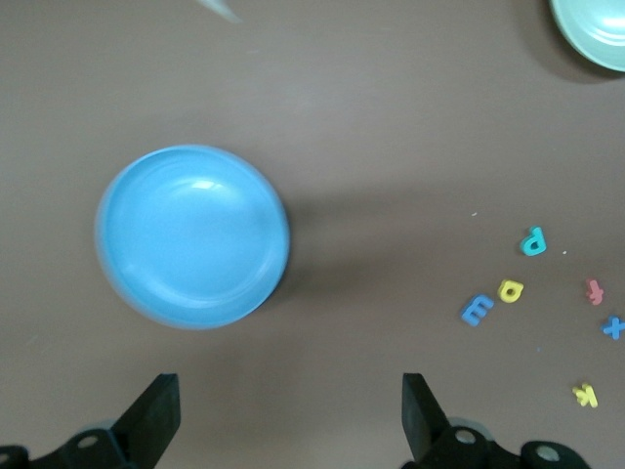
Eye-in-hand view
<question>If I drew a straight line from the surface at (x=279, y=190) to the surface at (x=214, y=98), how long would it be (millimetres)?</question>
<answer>116 millimetres</answer>
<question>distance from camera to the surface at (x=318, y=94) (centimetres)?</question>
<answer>39.4 centimetres</answer>
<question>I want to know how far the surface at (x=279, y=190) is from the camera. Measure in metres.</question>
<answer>0.415 metres</answer>
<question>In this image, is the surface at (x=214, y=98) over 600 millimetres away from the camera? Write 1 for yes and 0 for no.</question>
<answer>0</answer>
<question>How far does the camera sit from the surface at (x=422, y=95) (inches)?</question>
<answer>15.7 inches</answer>
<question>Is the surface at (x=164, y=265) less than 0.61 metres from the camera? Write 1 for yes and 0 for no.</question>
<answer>1</answer>
